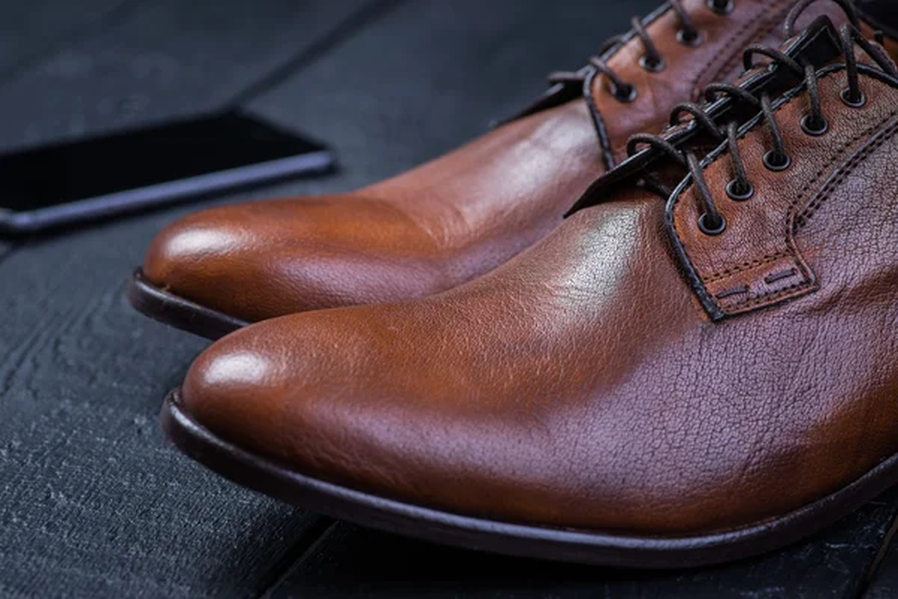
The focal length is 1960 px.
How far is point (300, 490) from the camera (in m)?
0.474
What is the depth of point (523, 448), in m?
0.482
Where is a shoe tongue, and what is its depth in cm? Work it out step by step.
Position in the image: (725, 110)
Opposite edges: (566, 214), (835, 32)
Apparent size = sqrt((835 - 566)**2 + (214 - 32)**2) = 325 px
True size ~ 8.9 cm
Distance from the camera = focal length * true size / apparent size = 1960 * 8.9 / 325 = 53.7 cm
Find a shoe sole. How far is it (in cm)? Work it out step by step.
Position in the image: (178, 310)
Opposite edges: (127, 289), (232, 331)
Apparent size = sqrt((232 - 127)**2 + (331 - 289)**2) = 113 px
True size ~ 3.4 cm
Distance from the camera = focal length * true size / apparent size = 1960 * 3.4 / 113 = 59.0 cm
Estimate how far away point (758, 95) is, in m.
0.536
